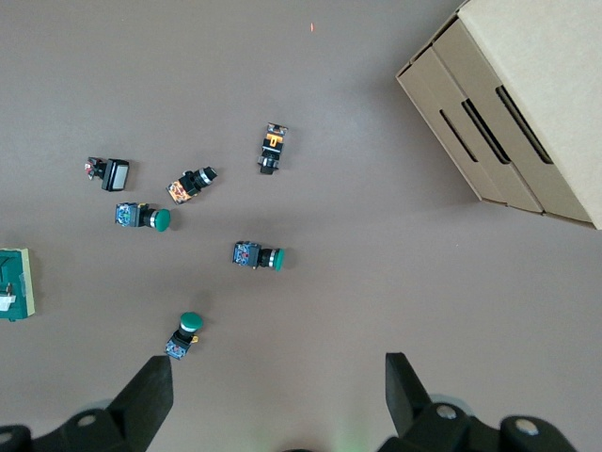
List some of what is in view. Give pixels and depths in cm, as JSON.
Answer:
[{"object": "green pushbuttons", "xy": [191, 322], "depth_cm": 61.0}]

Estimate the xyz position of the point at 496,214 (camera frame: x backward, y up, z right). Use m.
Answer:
(-0.590, 0.022, 0.314)

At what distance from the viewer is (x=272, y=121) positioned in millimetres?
573

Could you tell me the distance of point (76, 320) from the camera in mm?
645

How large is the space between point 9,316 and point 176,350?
28.6 centimetres

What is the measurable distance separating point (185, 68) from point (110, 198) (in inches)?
9.66

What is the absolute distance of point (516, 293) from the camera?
24.15 inches

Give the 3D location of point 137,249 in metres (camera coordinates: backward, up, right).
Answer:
(-0.617, -0.037, -0.282)

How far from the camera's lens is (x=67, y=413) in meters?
0.68

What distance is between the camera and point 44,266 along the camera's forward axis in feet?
2.06

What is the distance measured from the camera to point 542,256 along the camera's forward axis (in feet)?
1.97

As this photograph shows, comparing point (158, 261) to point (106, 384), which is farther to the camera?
point (106, 384)

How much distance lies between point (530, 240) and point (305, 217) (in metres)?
0.37

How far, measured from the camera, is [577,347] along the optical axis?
0.63m

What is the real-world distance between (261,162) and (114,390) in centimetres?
50.5

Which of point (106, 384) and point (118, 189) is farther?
point (106, 384)

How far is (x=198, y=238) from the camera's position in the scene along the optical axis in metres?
0.61

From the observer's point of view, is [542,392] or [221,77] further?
[542,392]
